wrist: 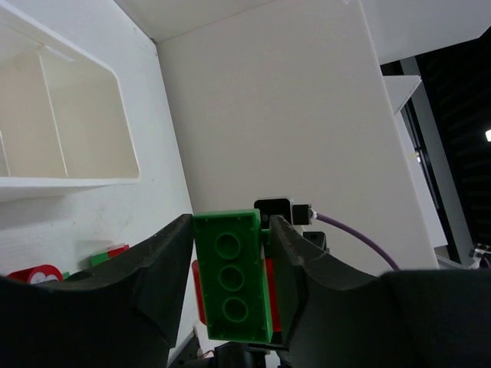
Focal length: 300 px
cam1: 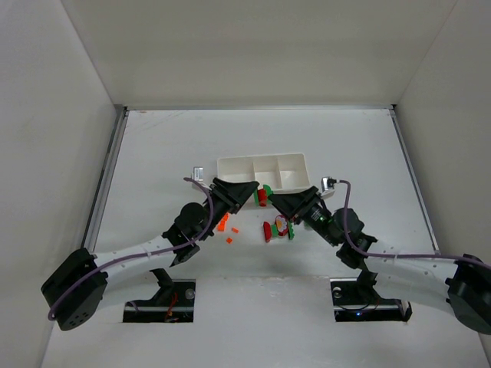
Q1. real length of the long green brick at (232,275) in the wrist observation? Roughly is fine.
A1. ~61mm

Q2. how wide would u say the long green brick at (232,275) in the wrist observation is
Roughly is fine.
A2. ~31mm

